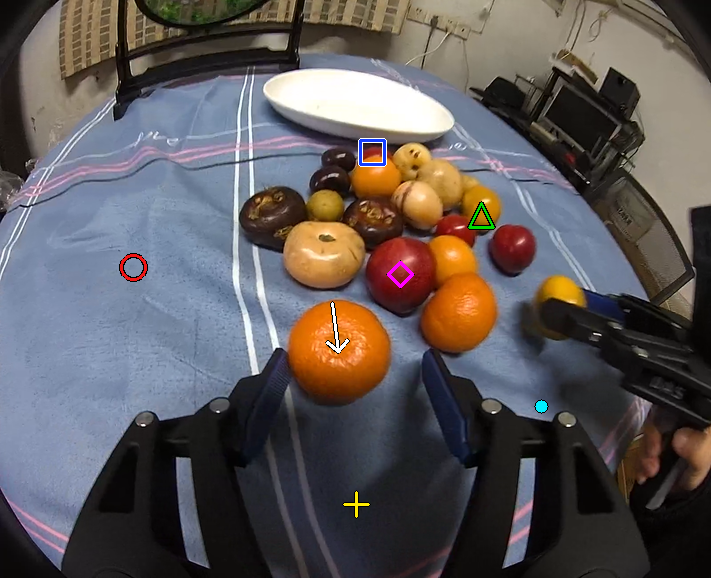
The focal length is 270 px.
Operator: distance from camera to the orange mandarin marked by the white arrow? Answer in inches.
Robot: 4
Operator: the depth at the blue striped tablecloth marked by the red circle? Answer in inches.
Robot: 5
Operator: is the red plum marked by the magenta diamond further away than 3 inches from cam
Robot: Yes.
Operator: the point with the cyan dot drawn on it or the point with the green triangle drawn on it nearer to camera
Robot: point with the cyan dot drawn on it
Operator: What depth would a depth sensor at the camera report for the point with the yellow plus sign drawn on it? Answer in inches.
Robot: 4
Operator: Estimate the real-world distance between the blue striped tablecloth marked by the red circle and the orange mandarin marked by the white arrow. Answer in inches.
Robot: 6
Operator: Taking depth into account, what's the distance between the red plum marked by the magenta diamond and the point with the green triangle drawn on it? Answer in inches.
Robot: 5
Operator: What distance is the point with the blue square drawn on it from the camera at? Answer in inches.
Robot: 9
